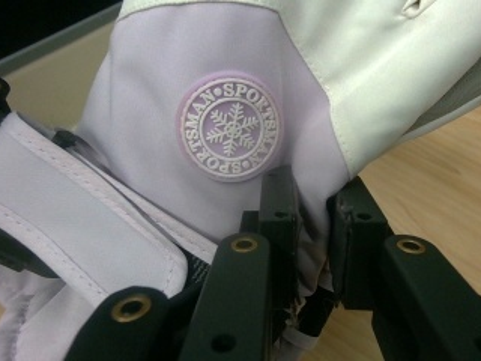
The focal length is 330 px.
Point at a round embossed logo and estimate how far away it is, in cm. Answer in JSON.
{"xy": [230, 128], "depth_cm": 8.7}
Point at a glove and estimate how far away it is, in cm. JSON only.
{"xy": [247, 86], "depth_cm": 8.6}
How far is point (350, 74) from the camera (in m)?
0.09
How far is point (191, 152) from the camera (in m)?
0.09
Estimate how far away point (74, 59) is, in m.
0.33
